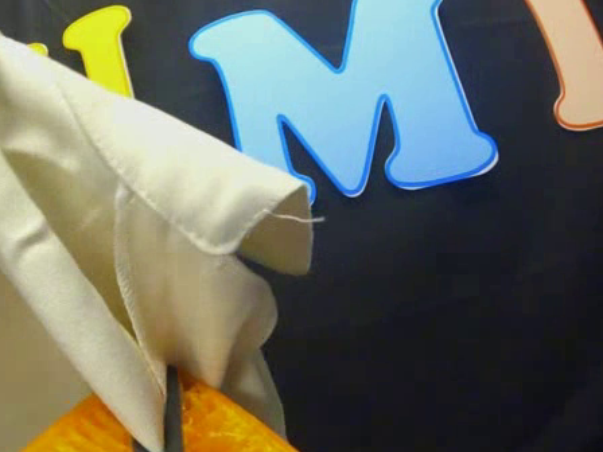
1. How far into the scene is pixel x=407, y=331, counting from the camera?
Approximately 58.7 centimeters
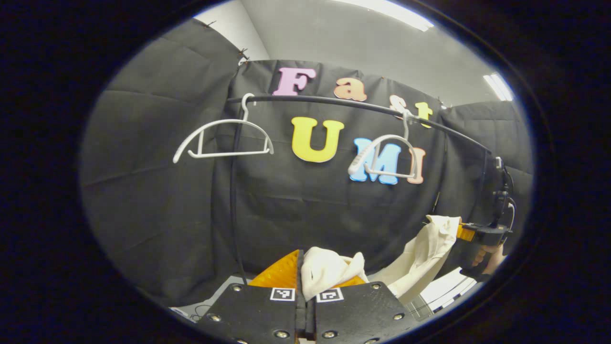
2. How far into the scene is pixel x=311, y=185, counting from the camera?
Approximately 97.1 centimeters
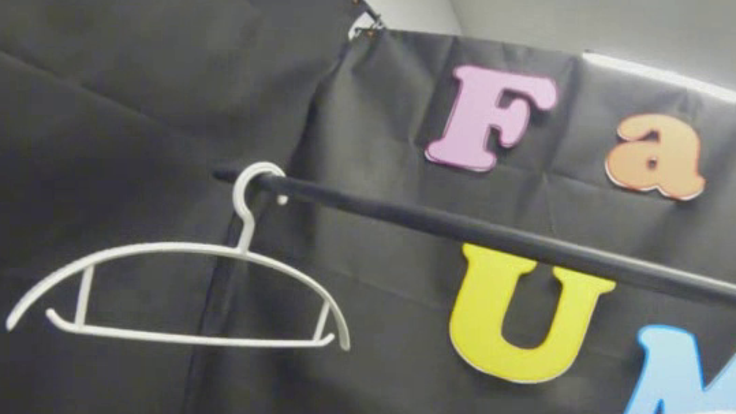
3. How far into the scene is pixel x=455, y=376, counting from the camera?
Approximately 85.0 centimeters
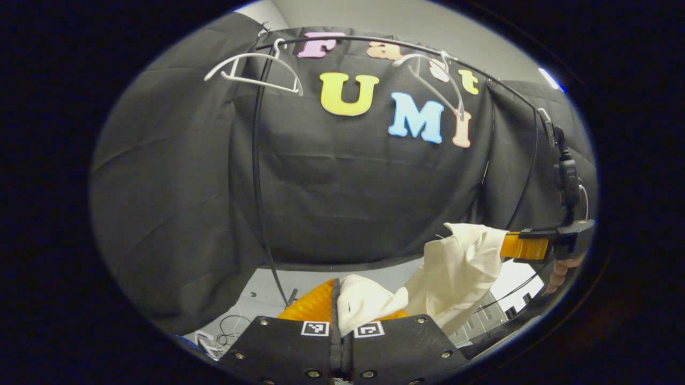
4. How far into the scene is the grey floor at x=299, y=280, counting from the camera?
Approximately 101.3 centimeters
